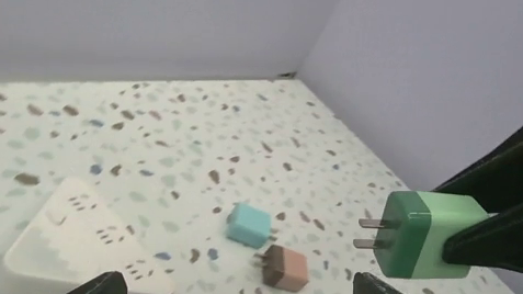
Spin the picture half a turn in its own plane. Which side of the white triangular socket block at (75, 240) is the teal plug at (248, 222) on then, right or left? left
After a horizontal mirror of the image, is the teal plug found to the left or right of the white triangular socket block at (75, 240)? left
